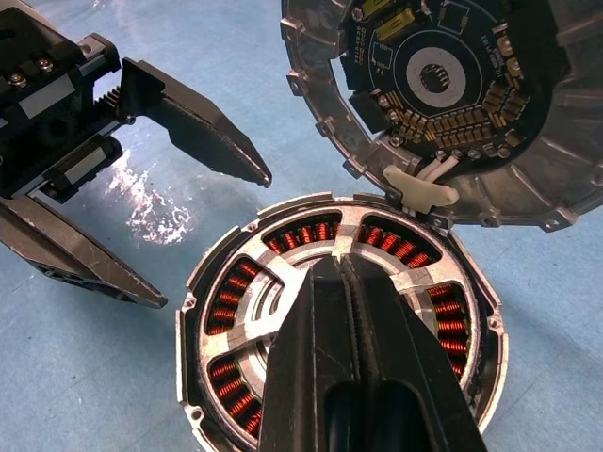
<question>If I'm looking through this camera, how far away is point (85, 343), in mm?</question>
<answer>159 mm.</answer>
<question>how far between point (455, 330) and point (166, 22)
I need it in mm.</question>
<answer>353 mm.</answer>
<question>What's the distance between point (102, 71) and point (85, 343), in mm?</question>
<answer>113 mm.</answer>
<question>Is the camera closer to point (561, 182) than to point (455, 330)?</question>
<answer>Yes.</answer>
